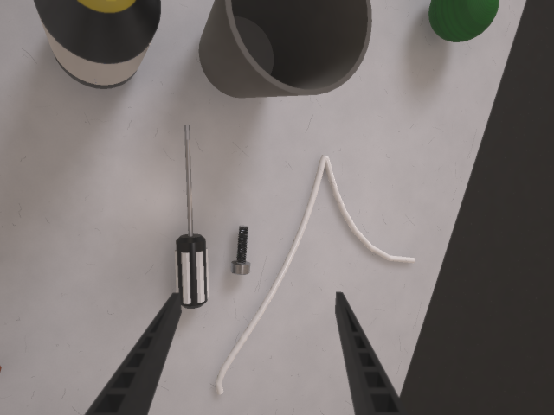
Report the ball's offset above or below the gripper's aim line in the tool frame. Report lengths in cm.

Up 13.2 cm

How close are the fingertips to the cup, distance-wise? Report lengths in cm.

19.5 cm

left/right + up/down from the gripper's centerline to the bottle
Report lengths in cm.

Left 6.7 cm / up 11.2 cm

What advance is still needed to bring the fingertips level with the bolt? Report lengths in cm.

11.3 cm

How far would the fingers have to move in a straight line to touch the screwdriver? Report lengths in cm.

10.4 cm

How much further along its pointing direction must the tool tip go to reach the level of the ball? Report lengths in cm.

21.4 cm

